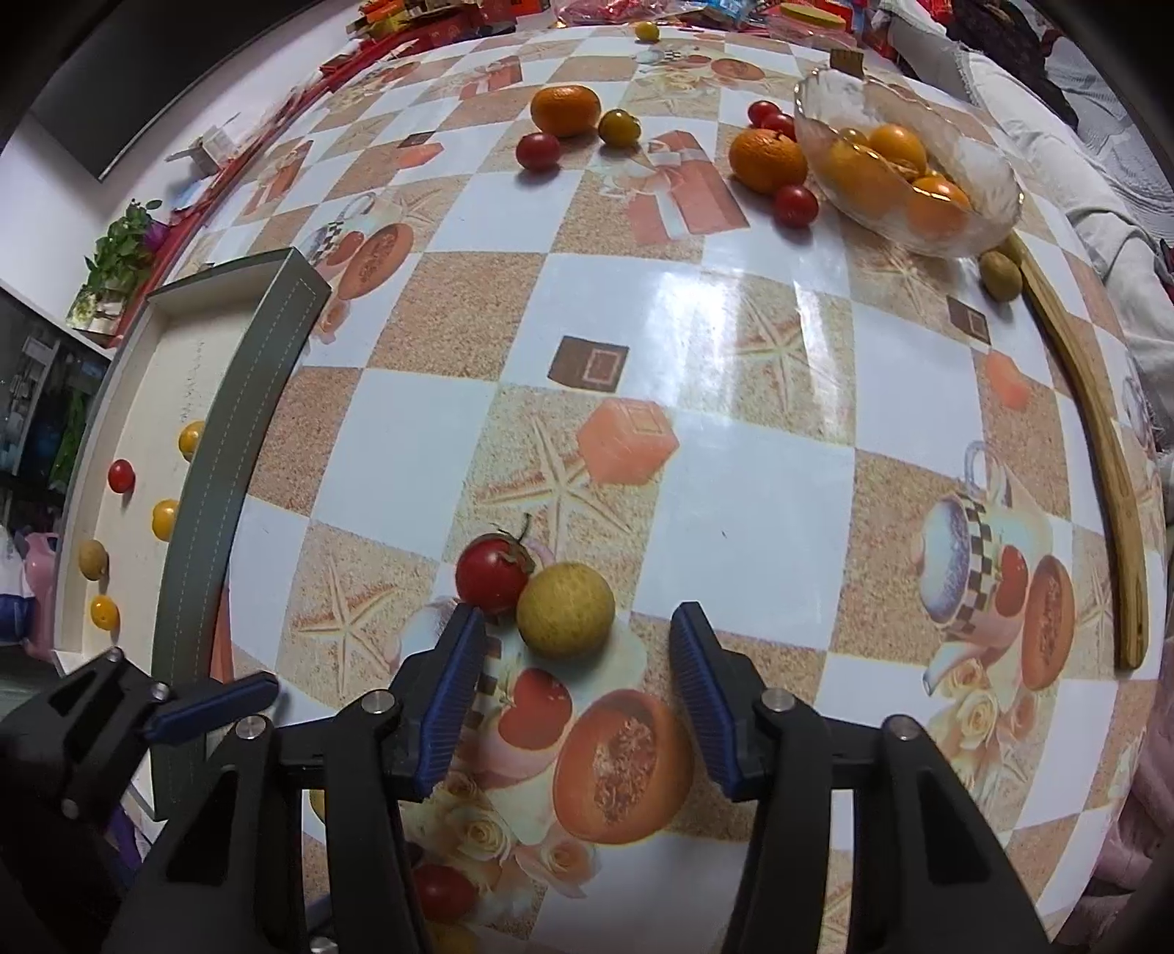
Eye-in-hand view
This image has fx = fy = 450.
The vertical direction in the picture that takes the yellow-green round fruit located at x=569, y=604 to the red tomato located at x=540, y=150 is up.
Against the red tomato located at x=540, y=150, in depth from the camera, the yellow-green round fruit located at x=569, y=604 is closer.
